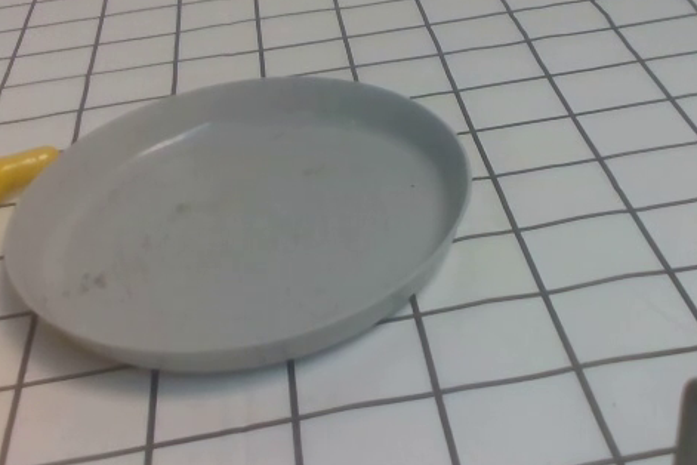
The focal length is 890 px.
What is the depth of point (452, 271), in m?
0.372
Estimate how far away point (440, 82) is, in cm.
50.3
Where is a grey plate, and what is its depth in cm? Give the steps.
Pixel: (237, 225)
Opposite edges: (12, 282), (468, 168)
Size in the image = √((468 − 12)² + (282 − 168)²) = 470 px
Physical size ≈ 19.4 cm
Distance from the camera = focal length × physical size ÷ size in the image = 890 × 19.4 ÷ 470 = 36.7 cm
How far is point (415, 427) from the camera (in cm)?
30.8
